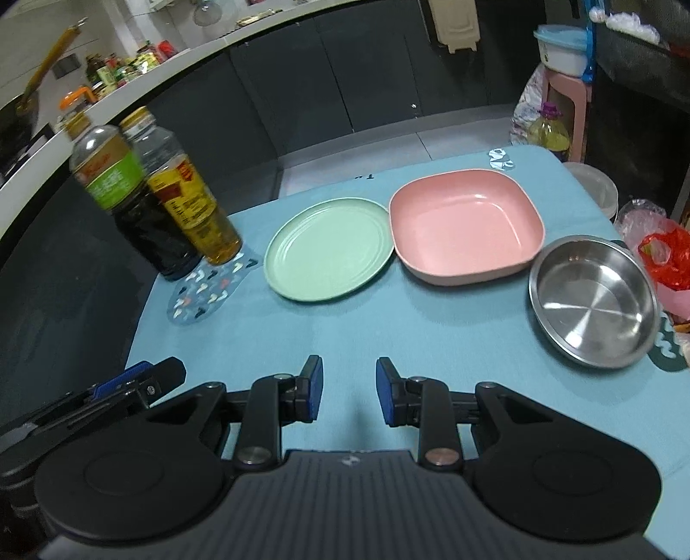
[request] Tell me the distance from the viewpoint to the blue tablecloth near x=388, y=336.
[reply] 24.6 cm.
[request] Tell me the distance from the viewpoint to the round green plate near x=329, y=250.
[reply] 32.1 cm.
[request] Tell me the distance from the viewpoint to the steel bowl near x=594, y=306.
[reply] 20.0 cm.
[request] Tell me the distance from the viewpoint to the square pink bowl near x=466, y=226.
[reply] 28.6 cm.
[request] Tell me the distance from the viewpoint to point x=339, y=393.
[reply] 22.9 cm.
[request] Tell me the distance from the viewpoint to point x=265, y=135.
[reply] 128.2 cm.
